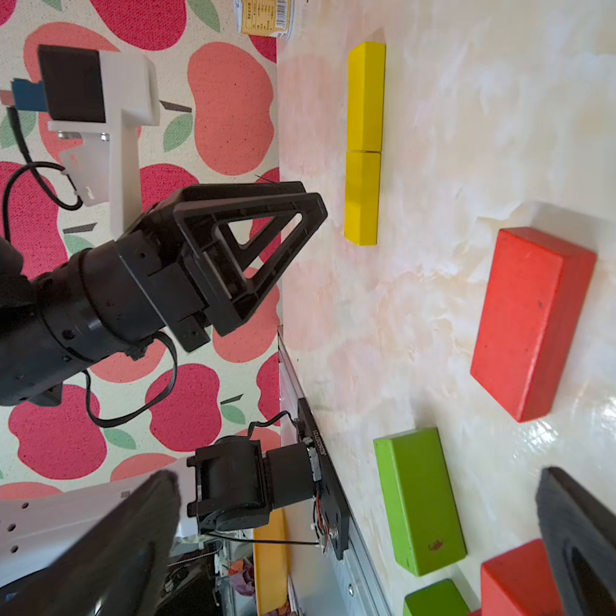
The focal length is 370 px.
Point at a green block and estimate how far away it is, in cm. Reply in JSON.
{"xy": [415, 483], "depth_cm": 19.8}
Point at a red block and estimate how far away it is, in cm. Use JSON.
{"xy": [542, 270], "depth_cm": 12.0}
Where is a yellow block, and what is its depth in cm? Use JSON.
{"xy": [367, 56], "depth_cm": 23.3}
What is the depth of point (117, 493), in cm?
35.9
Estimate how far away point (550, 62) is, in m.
0.13
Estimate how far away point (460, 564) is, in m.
0.20
